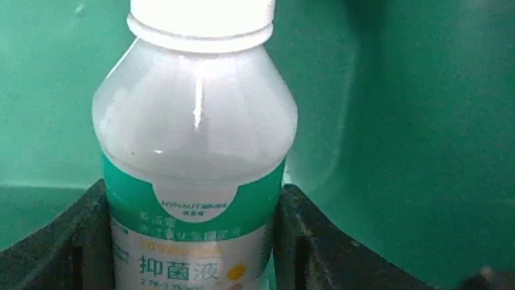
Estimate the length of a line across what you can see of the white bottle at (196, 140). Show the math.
Real size ≈ 4.0 cm
Opposite edges: (100, 140), (292, 140)
Apparent size = 292 − 100 = 192 px
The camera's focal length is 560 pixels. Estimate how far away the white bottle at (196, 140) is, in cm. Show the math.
Depth = focal length × real size / apparent size = 560 × 4.0 / 192 = 11.7 cm
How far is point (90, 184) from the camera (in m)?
0.221
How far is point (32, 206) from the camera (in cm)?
21.5
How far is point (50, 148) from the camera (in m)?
0.215
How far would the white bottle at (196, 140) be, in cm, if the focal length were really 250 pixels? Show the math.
Depth = focal length × real size / apparent size = 250 × 4.0 / 192 = 5.2 cm
